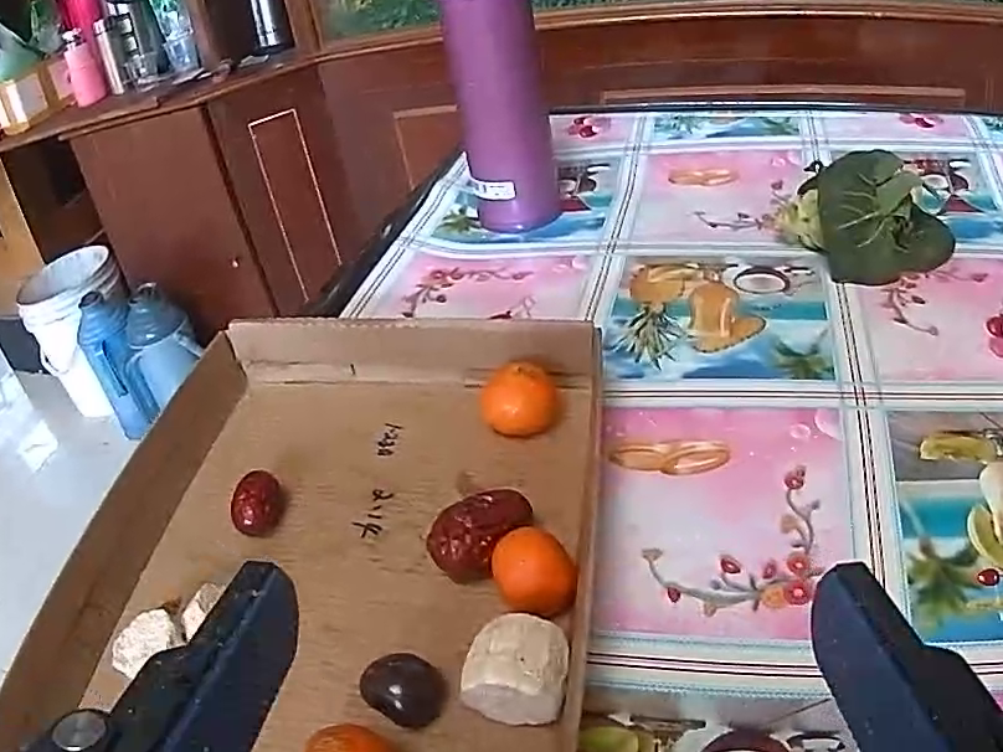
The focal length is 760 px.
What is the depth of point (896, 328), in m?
0.388
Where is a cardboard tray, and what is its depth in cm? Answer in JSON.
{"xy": [299, 395], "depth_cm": 39.1}
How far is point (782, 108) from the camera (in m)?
0.641
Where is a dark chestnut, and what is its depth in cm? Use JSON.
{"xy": [400, 686], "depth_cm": 23.0}
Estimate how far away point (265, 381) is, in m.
0.402
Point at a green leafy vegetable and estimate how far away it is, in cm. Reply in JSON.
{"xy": [874, 222], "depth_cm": 42.2}
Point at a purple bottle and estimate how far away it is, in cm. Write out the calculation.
Location: (492, 73)
Edge pixels: (450, 78), (537, 65)
Span in the image = √((537 − 450)² + (78 − 65)²) = 88 px
True span ≈ 5.9 cm
Depth = focal length × true span / span in the image = 760 × 5.9 / 88 = 51.0 cm
